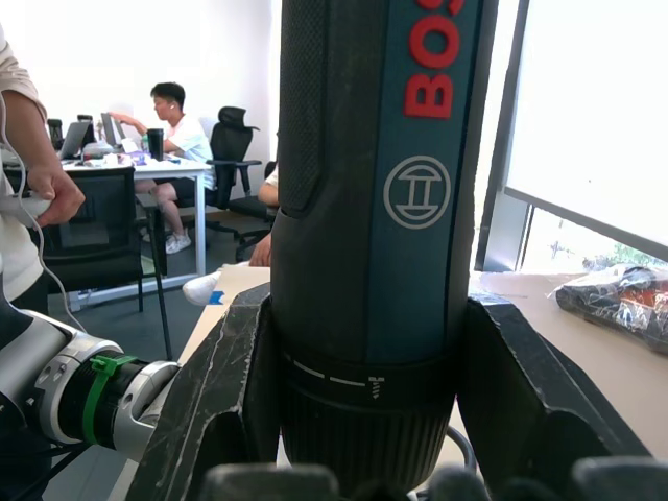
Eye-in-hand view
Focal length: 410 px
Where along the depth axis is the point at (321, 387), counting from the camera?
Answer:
approximately 2.9 in
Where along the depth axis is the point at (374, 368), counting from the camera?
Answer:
approximately 2.8 in
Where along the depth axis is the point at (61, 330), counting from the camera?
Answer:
approximately 11.3 in
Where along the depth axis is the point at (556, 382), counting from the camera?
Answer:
approximately 2.4 in
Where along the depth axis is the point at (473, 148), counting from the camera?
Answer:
approximately 2.6 in
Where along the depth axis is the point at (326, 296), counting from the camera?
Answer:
approximately 2.7 in
